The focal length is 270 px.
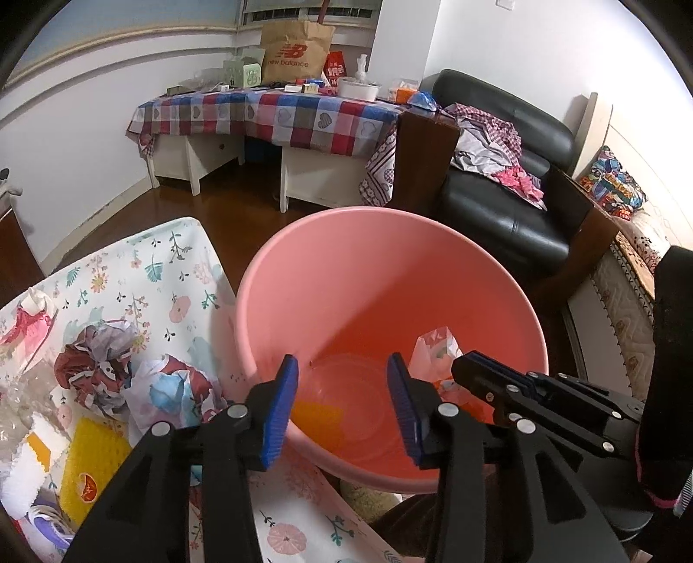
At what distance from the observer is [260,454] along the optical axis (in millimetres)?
61

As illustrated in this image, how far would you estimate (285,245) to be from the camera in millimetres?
189

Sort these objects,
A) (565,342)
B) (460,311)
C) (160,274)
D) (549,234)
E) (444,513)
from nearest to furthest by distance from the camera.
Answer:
1. (444,513)
2. (160,274)
3. (460,311)
4. (549,234)
5. (565,342)

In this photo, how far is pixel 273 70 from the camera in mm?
885

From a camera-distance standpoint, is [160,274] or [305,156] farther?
[305,156]

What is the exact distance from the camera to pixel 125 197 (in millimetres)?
1019

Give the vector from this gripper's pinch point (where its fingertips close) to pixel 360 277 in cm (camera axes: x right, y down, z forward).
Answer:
(1.7, -5.2, 14.2)

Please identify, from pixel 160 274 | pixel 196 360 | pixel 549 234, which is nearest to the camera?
pixel 196 360

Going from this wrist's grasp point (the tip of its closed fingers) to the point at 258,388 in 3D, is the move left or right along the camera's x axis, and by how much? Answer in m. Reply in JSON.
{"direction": "left", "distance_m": 0.032}

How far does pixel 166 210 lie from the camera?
1.053m

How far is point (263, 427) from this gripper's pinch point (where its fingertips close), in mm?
64

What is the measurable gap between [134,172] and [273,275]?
152.9 cm

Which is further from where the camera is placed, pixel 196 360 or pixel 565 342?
pixel 565 342

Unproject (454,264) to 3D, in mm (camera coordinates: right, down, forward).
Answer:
(106, -28, 241)

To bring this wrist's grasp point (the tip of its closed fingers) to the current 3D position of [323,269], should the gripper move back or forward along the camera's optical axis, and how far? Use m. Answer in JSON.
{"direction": "forward", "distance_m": 0.109}

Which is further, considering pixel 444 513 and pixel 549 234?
pixel 549 234

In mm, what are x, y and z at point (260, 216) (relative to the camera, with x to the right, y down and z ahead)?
(-367, -337, 1089)

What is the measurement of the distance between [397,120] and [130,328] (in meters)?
0.847

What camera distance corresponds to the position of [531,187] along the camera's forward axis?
32.55 inches

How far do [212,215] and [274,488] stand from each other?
46.92 inches

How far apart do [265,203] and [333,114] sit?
22.40 inches

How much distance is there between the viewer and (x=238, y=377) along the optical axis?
0.477 ft

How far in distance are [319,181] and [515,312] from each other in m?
0.948

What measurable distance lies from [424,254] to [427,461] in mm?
218

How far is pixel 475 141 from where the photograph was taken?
847 mm

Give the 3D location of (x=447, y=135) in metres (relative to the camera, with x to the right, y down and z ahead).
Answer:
(0.302, -0.463, 0.639)

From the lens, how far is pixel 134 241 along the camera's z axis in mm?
196
